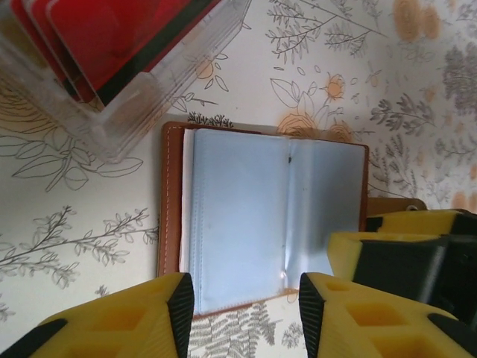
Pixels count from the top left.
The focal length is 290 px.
Q1. In the camera on the hand, the card located at column 115, row 39 is how much up or down from the gripper center line?
A1. The card located at column 115, row 39 is 72 mm up.

Q2. Exercise: find the lateral displacement from the fingertips to the card located at column 115, row 39.
A2. About 45 mm to the left.

Q3. How far forward until the jaws are level with the card located at column 115, row 39?
A3. Approx. 39 mm.

